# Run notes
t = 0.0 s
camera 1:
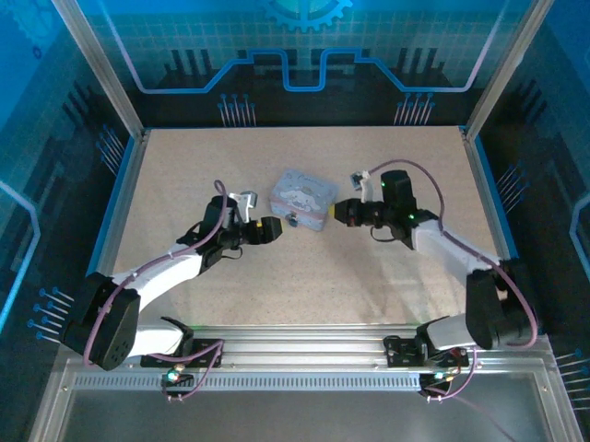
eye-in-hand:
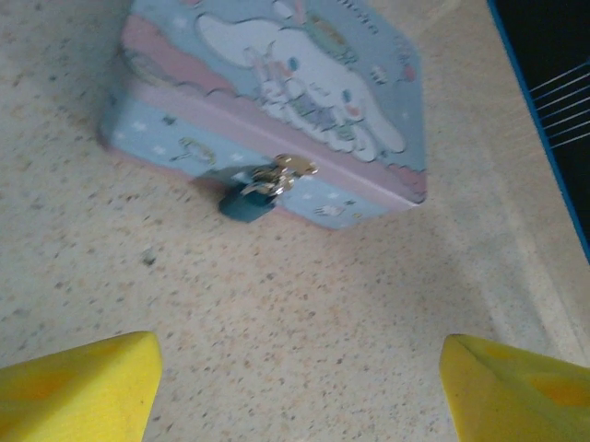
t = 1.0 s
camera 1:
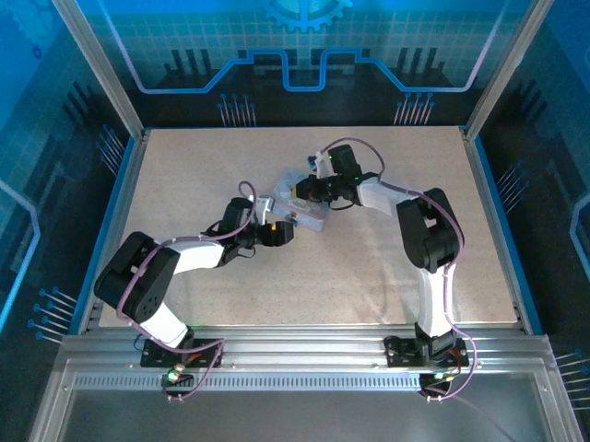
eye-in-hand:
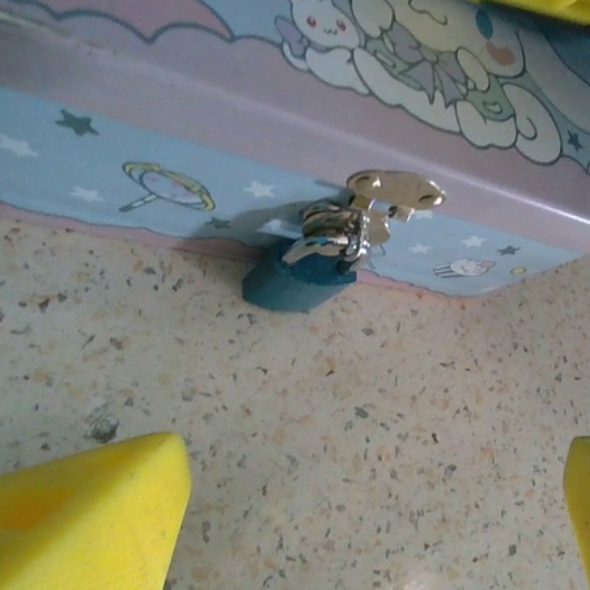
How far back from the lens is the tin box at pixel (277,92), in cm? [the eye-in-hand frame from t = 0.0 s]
16.2 centimeters.

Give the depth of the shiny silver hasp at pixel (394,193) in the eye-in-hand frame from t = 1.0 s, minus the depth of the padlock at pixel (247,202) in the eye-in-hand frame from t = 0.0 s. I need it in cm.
-9.2 centimeters.

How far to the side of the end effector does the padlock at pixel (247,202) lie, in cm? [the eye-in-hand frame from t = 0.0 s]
Left 2.9 centimeters.

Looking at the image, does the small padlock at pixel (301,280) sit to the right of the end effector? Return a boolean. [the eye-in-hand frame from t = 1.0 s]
False

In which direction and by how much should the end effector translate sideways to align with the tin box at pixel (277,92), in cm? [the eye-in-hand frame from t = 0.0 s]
Left 1.1 centimeters.

